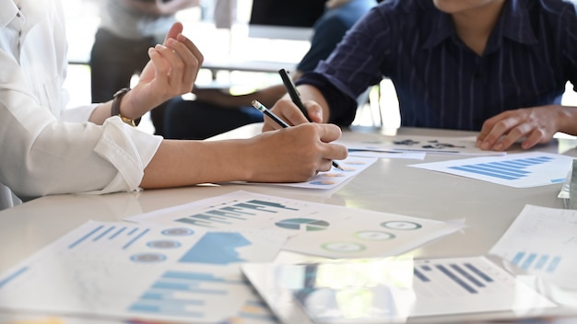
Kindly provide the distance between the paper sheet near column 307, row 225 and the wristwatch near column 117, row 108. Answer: 0.47 m
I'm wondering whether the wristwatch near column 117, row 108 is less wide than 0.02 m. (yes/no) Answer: No
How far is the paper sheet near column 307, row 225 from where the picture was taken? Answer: 0.99 m
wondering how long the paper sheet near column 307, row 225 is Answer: 0.32 m
